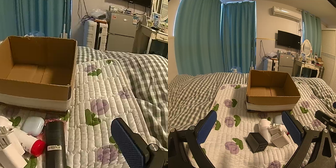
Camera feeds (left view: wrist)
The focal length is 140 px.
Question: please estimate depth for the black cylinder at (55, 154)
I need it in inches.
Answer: 8.9 inches.

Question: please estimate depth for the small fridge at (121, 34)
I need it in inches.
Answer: 67.0 inches.

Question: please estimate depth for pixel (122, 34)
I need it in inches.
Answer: 66.9 inches.

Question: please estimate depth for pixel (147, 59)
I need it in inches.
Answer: 14.7 inches.

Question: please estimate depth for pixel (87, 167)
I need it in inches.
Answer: 8.4 inches.

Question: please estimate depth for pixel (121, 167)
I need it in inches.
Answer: 6.6 inches.

